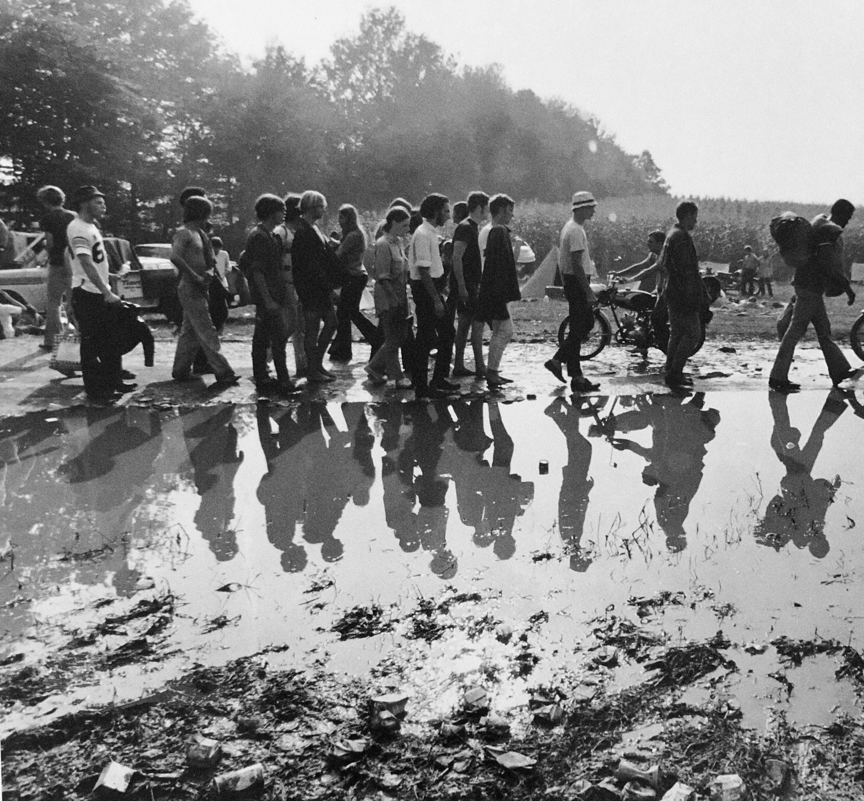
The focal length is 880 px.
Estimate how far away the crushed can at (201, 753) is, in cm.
290.8
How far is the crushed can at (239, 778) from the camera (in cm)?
278.9
